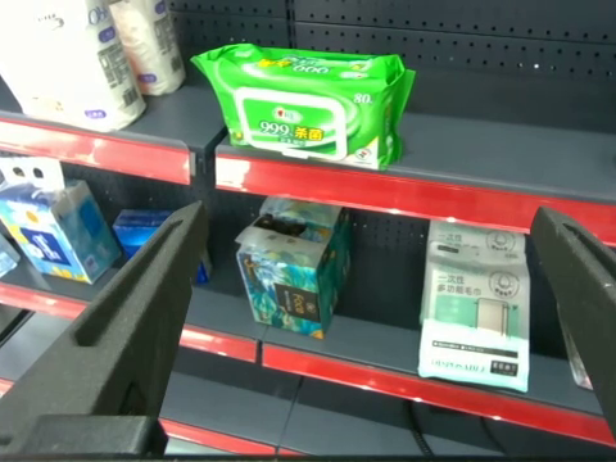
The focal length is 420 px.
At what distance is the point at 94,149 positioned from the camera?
1.733ft

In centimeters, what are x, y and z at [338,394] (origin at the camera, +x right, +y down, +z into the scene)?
(7.5, 39.5, 101.6)

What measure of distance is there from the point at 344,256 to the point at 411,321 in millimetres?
170

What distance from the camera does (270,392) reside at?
40.55 inches

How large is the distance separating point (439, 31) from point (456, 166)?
0.902 feet

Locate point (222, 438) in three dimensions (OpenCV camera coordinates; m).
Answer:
(-0.190, 0.468, 0.968)

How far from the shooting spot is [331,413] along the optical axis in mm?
984

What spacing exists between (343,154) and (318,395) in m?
0.754

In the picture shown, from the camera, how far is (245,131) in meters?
0.451

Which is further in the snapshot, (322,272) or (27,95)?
(322,272)

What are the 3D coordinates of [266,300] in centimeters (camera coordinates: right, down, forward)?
(-6.7, 11.6, 71.2)

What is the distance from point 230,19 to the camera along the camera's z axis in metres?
0.683

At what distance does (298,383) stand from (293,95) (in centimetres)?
81.3

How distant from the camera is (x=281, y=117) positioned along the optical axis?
41.8 cm

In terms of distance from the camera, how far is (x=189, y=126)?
20.40 inches

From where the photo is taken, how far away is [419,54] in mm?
625

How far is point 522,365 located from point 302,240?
1.312 feet

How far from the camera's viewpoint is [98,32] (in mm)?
460

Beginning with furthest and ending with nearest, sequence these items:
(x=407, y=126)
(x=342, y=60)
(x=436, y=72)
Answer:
1. (x=436, y=72)
2. (x=407, y=126)
3. (x=342, y=60)

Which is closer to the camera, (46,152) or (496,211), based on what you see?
(496,211)

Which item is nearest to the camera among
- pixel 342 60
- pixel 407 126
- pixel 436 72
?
pixel 342 60

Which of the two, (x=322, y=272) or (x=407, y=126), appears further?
(x=322, y=272)

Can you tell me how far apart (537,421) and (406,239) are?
0.399 metres
